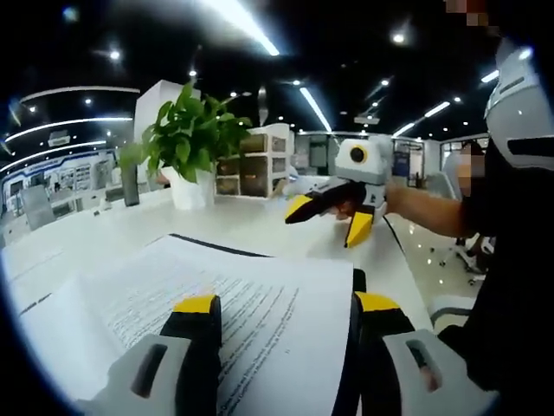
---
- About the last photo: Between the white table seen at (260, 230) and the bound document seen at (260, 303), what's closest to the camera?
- The bound document
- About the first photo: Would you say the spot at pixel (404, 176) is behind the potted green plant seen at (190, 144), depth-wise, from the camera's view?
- Yes
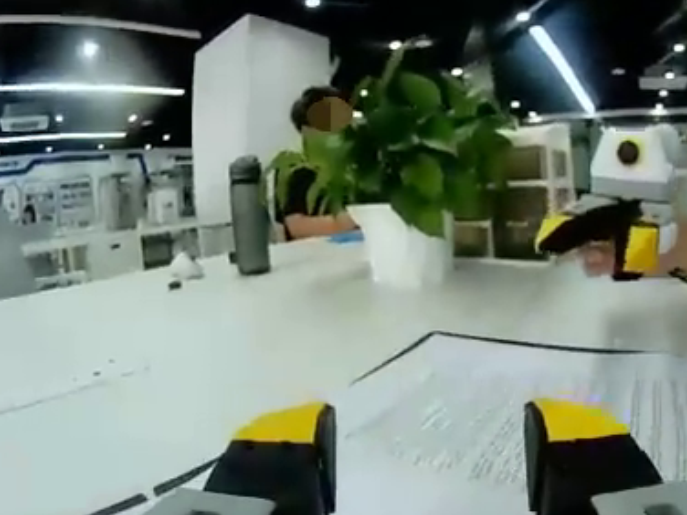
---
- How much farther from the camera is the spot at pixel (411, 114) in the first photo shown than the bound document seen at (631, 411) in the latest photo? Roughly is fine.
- 358cm
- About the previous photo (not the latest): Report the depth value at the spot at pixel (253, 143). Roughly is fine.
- 54cm
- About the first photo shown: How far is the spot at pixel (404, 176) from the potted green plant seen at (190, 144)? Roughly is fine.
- 632cm
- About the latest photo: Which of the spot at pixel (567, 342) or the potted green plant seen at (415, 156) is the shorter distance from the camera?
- The spot at pixel (567, 342)
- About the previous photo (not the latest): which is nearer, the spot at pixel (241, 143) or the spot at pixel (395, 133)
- The spot at pixel (241, 143)
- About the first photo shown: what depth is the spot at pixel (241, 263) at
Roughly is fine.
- 21cm
